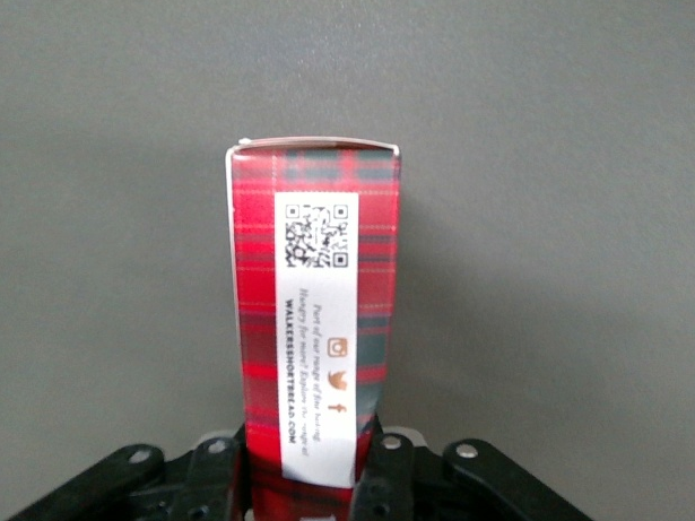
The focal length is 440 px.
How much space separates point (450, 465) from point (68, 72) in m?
0.23

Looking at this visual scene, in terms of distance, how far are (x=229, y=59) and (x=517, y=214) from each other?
0.490 ft

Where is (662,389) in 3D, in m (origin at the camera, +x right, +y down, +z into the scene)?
(0.156, 0.064, 0.216)

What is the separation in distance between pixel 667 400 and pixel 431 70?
0.648 ft

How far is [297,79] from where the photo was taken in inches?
7.79

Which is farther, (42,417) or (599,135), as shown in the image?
(42,417)

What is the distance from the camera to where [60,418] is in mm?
244

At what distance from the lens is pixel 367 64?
7.66 inches

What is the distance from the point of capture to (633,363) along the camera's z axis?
8.42 inches

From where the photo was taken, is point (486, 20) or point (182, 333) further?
point (182, 333)

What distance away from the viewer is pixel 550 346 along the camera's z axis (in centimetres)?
21.5

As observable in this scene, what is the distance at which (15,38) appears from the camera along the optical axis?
0.20 meters

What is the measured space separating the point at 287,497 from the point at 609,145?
19.2 cm

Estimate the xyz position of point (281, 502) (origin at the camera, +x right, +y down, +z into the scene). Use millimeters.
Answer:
(-17, 64, 114)

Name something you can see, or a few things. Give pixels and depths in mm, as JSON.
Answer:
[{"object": "red cookie box", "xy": [314, 314], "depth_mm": 102}]

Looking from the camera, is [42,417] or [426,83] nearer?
[426,83]

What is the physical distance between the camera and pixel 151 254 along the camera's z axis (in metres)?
0.22

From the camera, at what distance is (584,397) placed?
0.22 meters
